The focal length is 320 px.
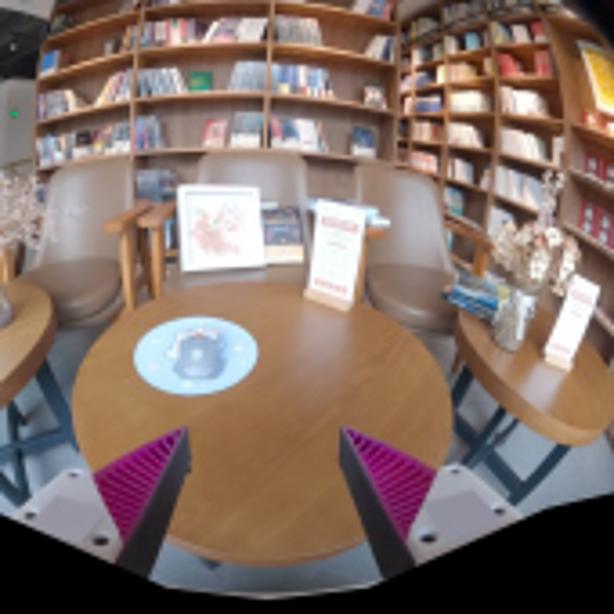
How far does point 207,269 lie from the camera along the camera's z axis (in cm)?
98.2

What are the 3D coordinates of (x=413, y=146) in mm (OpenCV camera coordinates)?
(1403, -2013, 3466)

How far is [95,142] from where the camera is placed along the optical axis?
160.1cm

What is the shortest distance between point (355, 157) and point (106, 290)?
1796 mm

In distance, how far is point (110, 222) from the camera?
2.521 feet

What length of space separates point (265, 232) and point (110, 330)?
72.5 cm

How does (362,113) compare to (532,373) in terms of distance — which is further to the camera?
(362,113)

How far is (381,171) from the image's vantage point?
4.123ft

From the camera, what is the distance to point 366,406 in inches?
16.99

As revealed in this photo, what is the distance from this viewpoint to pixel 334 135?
206.7cm

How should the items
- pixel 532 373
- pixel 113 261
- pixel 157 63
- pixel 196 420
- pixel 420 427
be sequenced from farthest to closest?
1. pixel 157 63
2. pixel 113 261
3. pixel 532 373
4. pixel 420 427
5. pixel 196 420

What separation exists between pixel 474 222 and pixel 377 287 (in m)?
2.389

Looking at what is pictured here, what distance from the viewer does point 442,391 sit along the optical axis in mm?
472

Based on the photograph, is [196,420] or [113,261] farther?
[113,261]

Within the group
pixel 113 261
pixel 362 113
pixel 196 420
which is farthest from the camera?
pixel 362 113

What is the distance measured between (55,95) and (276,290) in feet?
7.498

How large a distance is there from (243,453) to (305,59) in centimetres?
237.0

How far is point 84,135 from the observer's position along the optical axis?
1.534 metres

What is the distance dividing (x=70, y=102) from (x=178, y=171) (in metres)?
1.050

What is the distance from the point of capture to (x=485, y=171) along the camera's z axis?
2.207 meters

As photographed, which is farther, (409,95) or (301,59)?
(409,95)

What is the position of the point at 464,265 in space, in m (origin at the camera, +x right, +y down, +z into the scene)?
(1.490, -0.390, 2.697)

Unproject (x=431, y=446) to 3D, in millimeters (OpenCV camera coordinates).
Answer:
(173, 184, 374)
